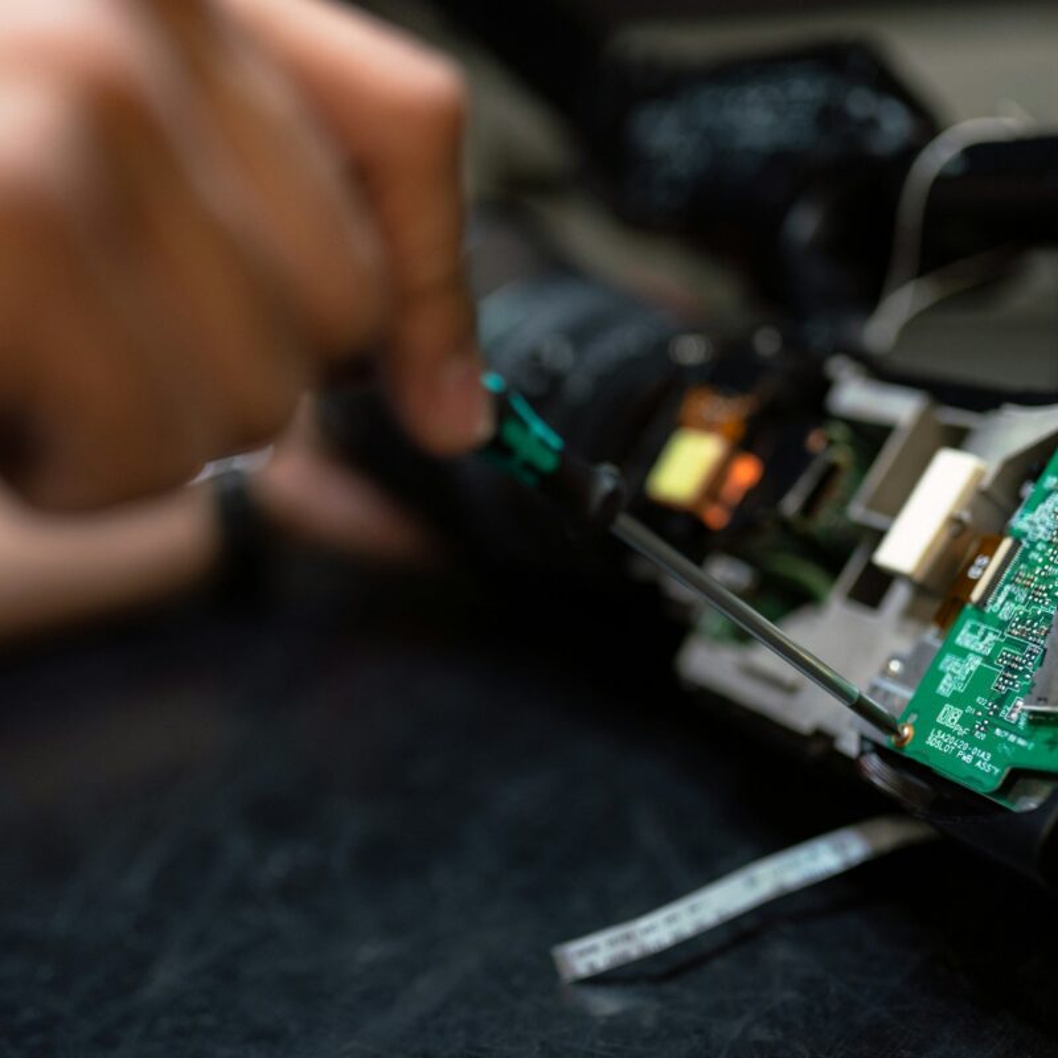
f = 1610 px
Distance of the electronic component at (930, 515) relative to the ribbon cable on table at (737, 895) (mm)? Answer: 74 mm.
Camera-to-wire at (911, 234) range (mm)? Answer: 369 mm.
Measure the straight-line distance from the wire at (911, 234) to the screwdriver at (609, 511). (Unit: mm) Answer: 132 mm.
